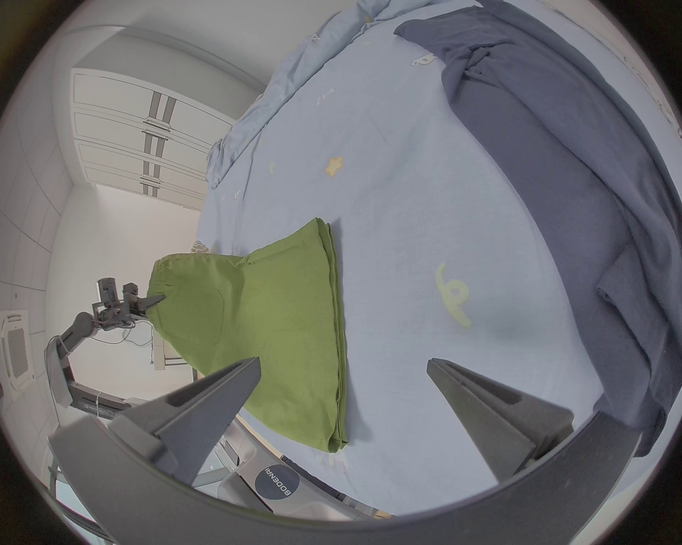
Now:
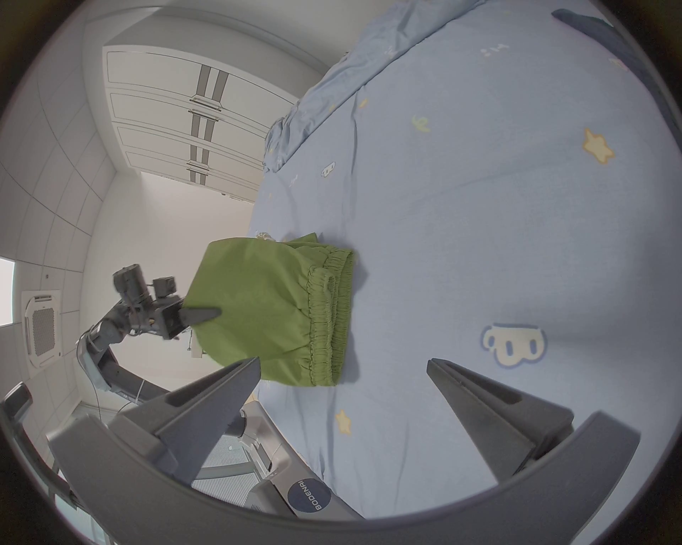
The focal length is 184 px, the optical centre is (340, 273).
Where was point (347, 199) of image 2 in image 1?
[240, 216]
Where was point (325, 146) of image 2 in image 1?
[239, 174]
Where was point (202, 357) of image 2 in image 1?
[165, 368]
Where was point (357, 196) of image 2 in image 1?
[243, 215]
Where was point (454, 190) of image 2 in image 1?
[270, 210]
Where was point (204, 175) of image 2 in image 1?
[155, 187]
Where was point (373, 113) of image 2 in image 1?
[261, 153]
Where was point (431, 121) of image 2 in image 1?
[275, 164]
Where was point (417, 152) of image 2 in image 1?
[265, 187]
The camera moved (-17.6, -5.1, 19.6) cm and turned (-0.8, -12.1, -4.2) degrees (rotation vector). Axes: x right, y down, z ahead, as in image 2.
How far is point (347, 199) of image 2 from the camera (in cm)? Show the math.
Same point in image 1: (240, 216)
Lens distortion: too large to triangulate
Estimated depth ≈ 30.6 cm
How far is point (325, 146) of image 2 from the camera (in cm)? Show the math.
Same point in image 1: (239, 174)
Lens distortion: too large to triangulate
Estimated depth ≈ 43.0 cm
